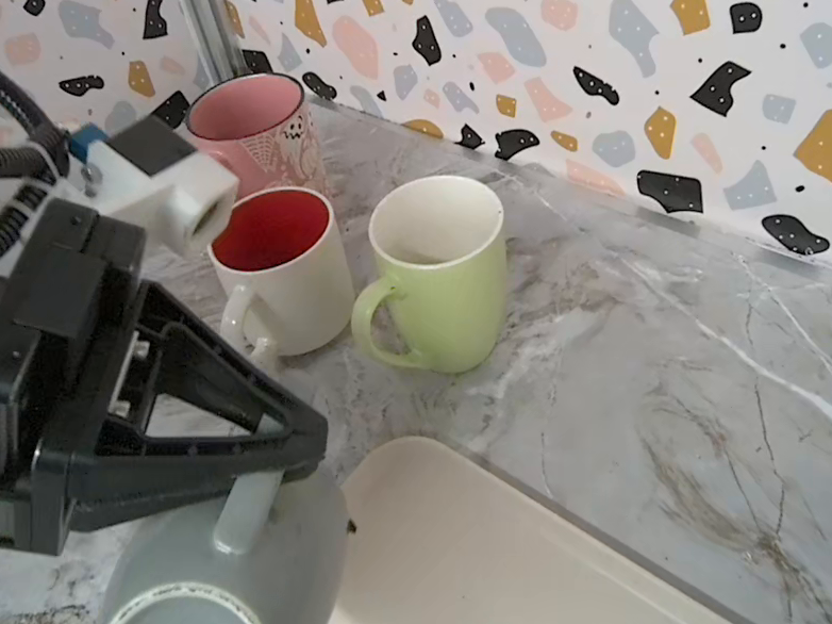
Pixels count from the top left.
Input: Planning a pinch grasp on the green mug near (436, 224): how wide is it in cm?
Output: 8.0 centimetres
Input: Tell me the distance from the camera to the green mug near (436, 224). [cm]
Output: 46.7 centimetres
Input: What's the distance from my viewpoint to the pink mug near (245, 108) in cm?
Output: 54.9 centimetres
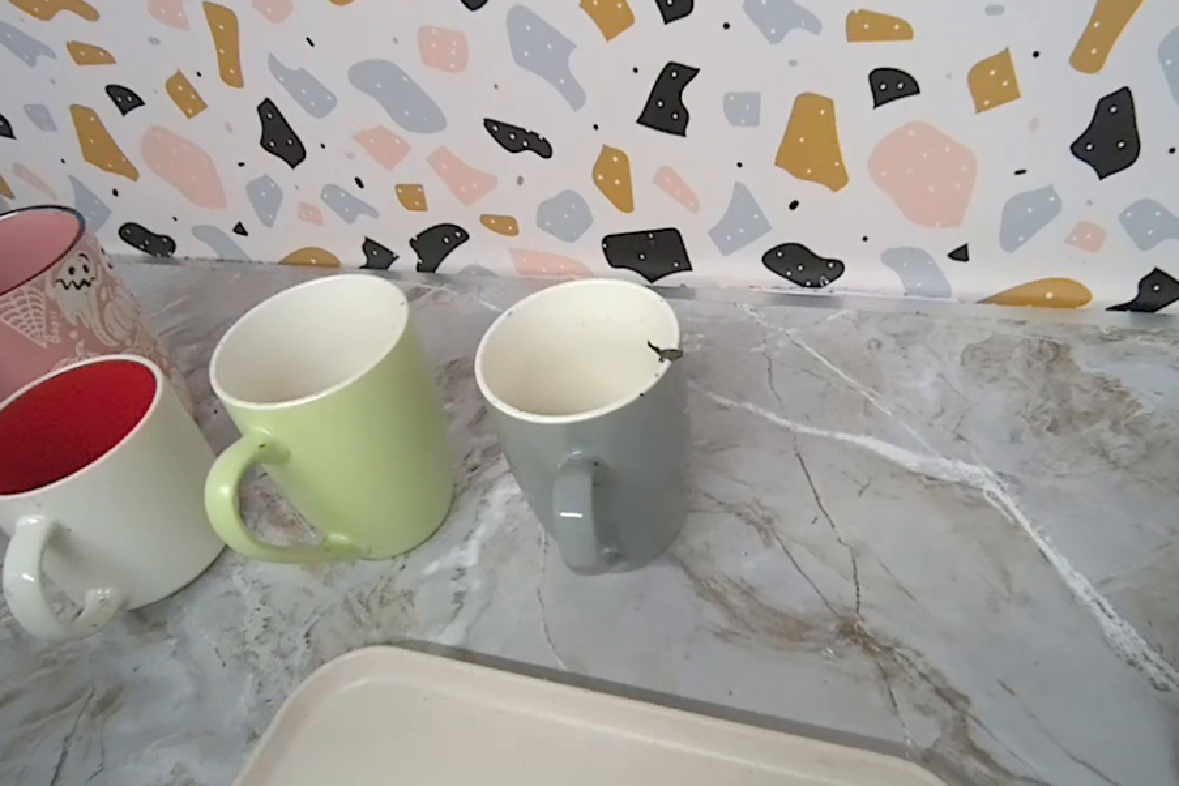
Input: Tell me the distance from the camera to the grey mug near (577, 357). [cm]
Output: 37.8 centimetres
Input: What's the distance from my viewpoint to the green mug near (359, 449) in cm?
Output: 36.2 centimetres
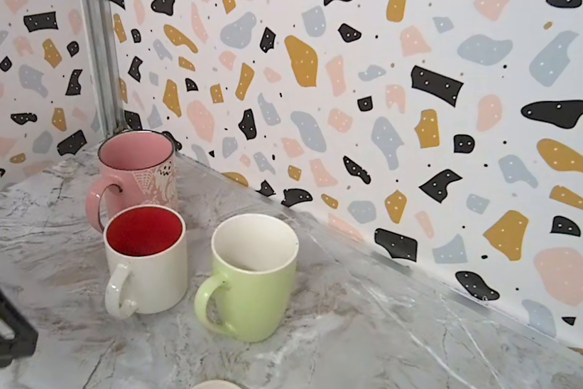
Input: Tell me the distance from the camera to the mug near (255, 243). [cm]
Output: 48.2 centimetres
